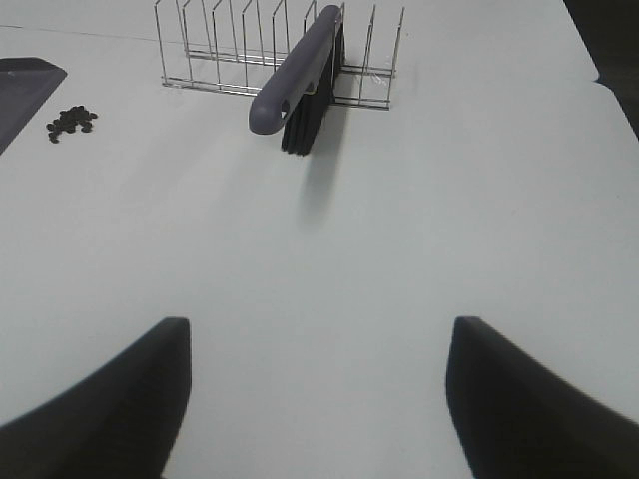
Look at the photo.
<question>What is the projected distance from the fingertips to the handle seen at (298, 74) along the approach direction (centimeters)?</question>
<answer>about 37.0 centimeters</answer>
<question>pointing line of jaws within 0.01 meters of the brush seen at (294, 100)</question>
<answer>nope</answer>
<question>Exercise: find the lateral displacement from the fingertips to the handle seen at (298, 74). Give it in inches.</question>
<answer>left 0.5 inches</answer>
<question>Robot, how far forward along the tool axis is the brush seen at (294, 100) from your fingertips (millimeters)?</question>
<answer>about 340 millimeters</answer>
